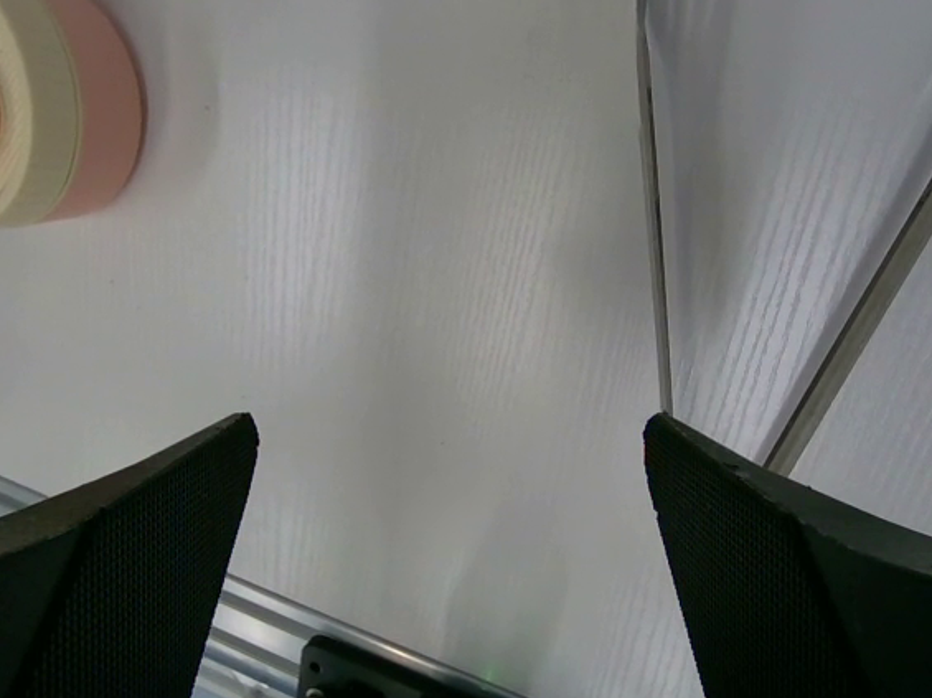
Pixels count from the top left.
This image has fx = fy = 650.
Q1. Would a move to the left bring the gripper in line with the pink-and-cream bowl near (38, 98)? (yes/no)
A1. yes

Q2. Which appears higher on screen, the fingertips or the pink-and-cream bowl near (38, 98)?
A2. the pink-and-cream bowl near (38, 98)

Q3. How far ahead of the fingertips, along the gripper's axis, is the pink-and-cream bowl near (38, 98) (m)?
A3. 0.160 meters

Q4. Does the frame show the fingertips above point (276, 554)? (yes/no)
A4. yes

